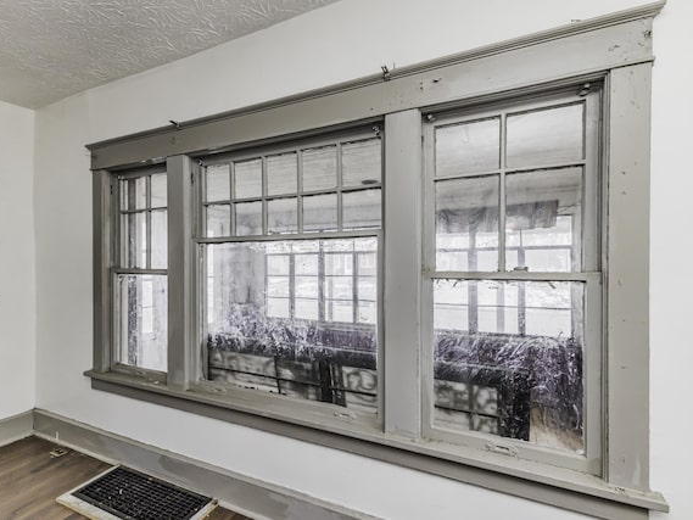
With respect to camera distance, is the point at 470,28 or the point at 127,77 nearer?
the point at 470,28

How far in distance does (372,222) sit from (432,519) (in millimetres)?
1369

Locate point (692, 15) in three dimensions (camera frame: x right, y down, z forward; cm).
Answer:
(118, -83, 124)

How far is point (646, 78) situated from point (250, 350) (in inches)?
86.2

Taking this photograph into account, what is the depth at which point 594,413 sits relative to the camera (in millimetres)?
1402

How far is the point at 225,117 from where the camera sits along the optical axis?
6.72 ft

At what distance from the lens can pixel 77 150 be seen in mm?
2675

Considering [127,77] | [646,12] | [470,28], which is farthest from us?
[127,77]

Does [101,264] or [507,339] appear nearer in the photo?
[507,339]

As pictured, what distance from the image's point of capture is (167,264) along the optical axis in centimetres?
235

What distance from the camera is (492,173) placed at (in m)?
1.56

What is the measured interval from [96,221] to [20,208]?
0.87 metres

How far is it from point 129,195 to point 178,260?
0.79 m

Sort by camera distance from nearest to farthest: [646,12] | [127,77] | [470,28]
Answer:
[646,12] < [470,28] < [127,77]

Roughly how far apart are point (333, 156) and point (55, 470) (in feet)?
8.99

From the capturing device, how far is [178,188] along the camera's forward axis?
2.21m

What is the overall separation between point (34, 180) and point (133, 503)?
2.58m

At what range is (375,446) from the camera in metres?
1.69

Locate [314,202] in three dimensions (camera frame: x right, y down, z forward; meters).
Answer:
(-0.17, -0.31, 1.94)

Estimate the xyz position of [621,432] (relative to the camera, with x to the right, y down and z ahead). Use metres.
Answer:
(0.99, 0.62, 1.31)

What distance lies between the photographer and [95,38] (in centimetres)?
198

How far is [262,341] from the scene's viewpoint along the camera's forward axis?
2.13m

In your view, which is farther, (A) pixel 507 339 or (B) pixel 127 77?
(B) pixel 127 77
